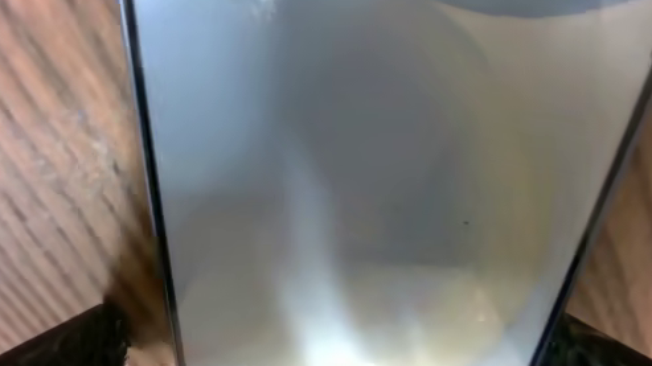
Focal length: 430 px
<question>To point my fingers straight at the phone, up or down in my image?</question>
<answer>up</answer>
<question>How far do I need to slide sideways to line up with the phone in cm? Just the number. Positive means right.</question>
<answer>1.2</answer>
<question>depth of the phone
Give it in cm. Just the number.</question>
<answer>7.4</answer>
